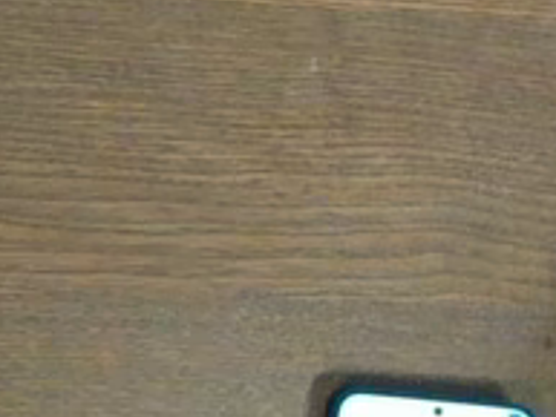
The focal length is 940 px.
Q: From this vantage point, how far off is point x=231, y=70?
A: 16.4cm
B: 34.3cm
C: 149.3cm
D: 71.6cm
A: B: 34.3cm
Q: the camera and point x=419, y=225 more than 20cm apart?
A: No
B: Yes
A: B: Yes
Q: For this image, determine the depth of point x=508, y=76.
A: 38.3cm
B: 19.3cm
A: A: 38.3cm
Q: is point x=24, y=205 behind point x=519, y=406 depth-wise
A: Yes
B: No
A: B: No
